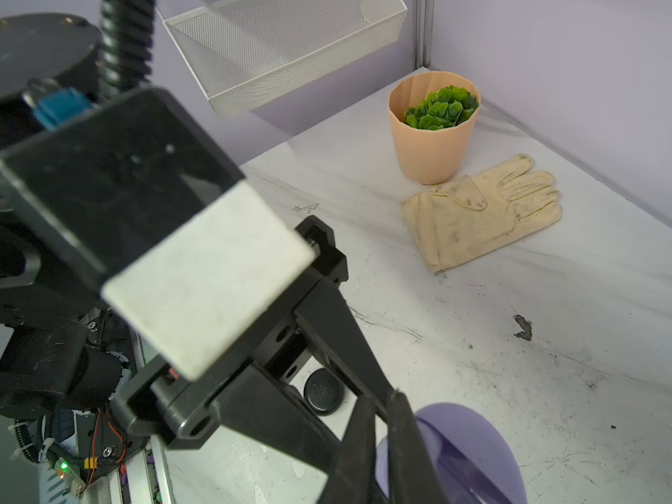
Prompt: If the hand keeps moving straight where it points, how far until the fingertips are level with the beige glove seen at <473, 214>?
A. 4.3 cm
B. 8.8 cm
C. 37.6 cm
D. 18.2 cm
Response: C.

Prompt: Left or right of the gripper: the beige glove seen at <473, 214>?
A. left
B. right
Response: B.

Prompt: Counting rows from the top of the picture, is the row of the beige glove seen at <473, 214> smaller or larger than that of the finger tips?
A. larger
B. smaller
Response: B.

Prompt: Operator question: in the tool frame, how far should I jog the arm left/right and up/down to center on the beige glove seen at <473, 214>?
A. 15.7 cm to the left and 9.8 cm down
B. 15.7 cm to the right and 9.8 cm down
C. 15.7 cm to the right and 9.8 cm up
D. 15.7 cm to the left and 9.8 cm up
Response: B.

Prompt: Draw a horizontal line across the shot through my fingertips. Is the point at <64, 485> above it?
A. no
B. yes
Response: A.

